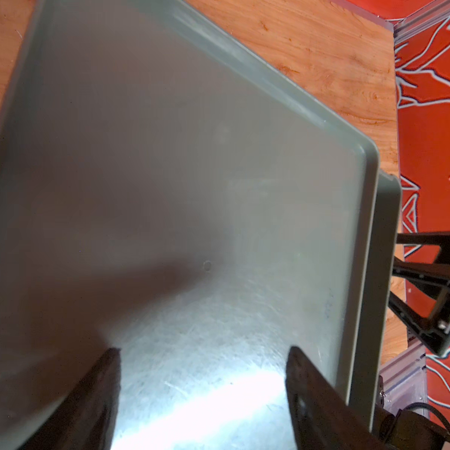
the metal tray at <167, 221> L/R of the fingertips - left
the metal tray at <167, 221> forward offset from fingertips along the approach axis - 3.6 centimetres
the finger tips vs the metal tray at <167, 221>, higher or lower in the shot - lower
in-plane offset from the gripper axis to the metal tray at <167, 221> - left 1.5 centimetres, then up 3.7 centimetres
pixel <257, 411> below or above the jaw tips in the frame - below
